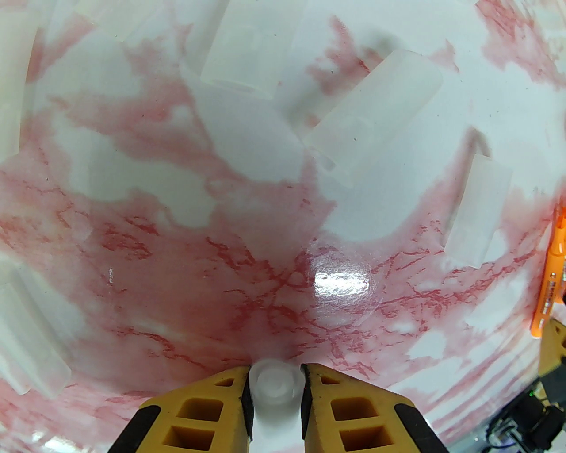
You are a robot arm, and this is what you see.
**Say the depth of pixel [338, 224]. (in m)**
0.077 m

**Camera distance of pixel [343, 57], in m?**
0.062 m

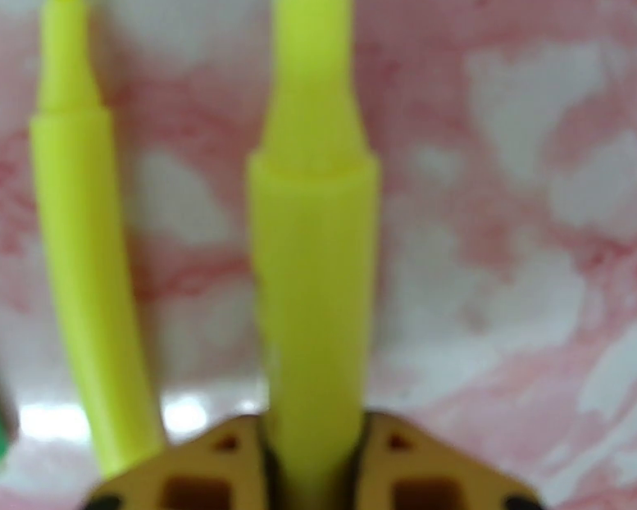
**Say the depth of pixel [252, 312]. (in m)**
0.109 m

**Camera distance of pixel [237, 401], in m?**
0.115 m

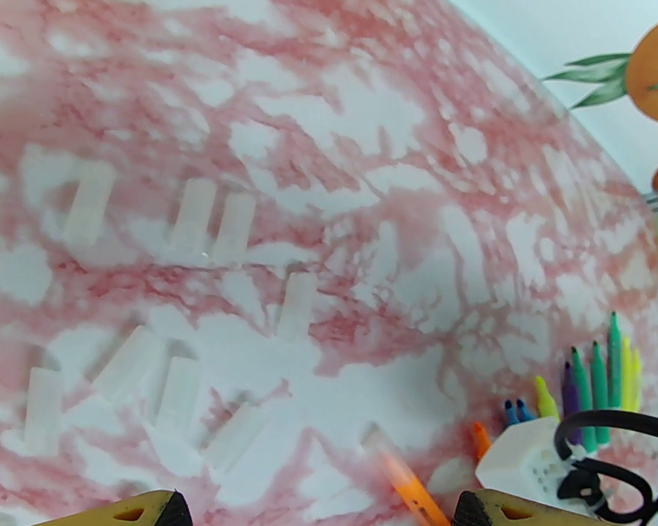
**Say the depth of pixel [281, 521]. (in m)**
0.229 m

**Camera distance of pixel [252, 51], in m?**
0.279 m

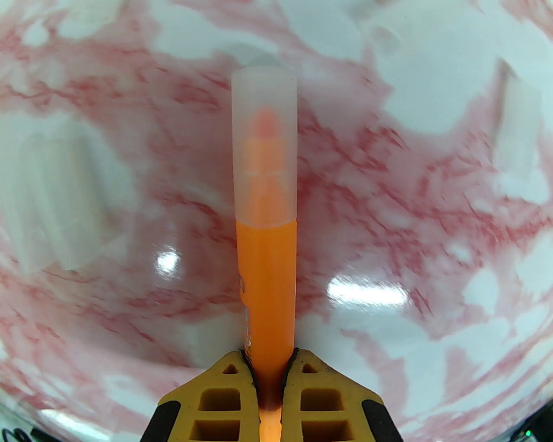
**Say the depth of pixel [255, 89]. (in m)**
0.061 m

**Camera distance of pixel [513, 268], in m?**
0.091 m

